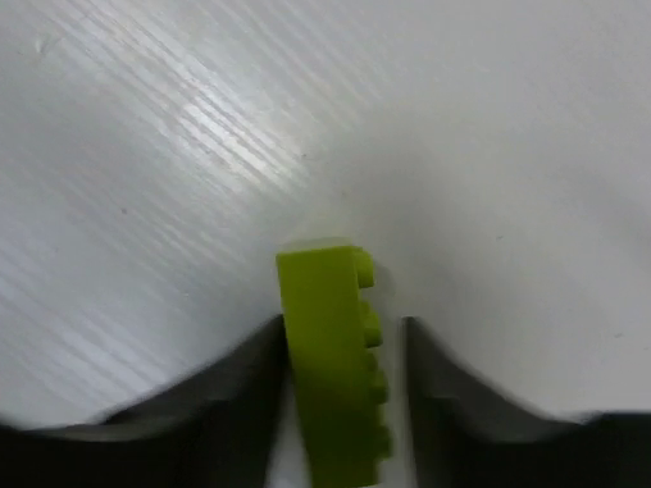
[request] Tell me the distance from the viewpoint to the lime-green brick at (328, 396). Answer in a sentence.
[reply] The lime-green brick at (328, 396) sits about 4.9 inches away.
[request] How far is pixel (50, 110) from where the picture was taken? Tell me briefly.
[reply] 5.8 inches, roughly.
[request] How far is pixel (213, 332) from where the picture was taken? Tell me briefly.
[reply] Looks like 6.0 inches.
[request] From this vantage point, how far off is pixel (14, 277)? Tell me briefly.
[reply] 5.9 inches or so.
